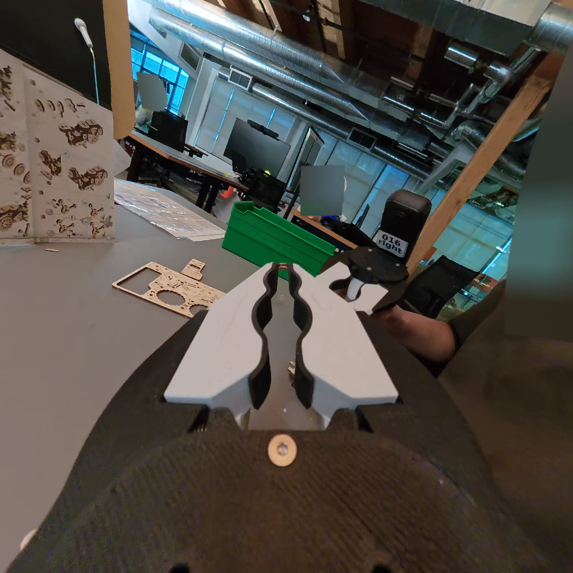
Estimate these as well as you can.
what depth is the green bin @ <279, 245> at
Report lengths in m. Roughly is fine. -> 0.52m.
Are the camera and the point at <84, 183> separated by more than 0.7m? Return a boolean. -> False
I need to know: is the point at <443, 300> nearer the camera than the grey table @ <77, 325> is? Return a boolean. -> False
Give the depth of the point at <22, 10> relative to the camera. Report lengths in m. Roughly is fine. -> The point at <22, 10> sits about 0.23m away.
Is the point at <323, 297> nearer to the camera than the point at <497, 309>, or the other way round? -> The nearer one is the point at <323, 297>.
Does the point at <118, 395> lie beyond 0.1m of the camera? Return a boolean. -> False
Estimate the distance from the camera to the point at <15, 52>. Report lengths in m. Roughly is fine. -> I'd say 0.23m.
